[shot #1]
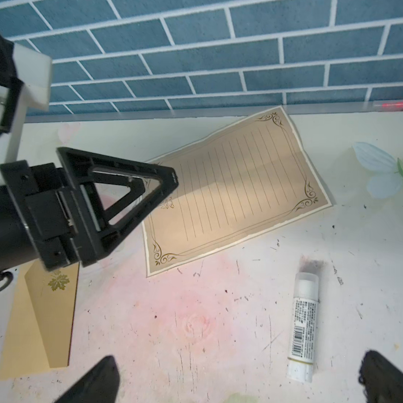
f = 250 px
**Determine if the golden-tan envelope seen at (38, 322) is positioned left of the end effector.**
Yes

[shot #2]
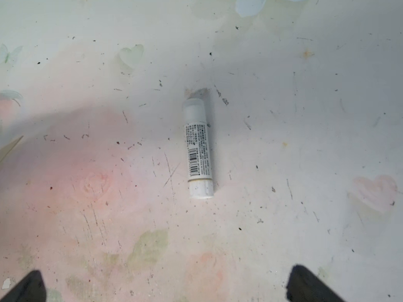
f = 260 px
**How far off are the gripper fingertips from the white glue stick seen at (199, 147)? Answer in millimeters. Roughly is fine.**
177 mm

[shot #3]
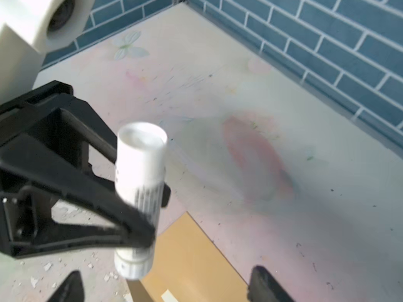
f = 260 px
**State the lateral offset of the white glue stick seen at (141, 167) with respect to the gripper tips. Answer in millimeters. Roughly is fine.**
Left: 8 mm

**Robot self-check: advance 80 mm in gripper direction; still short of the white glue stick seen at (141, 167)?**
No

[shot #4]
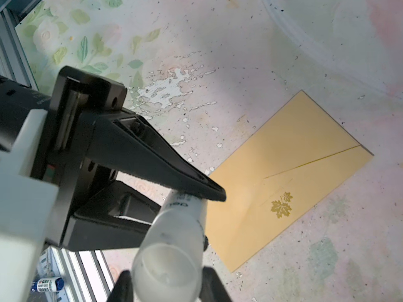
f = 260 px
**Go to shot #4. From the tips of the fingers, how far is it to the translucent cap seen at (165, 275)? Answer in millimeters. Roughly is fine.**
10 mm

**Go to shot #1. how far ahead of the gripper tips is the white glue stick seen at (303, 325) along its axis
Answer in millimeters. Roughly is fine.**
117 mm

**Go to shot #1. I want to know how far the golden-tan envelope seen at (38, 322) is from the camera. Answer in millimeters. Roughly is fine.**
347 mm

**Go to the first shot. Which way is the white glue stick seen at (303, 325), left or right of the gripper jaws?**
Right

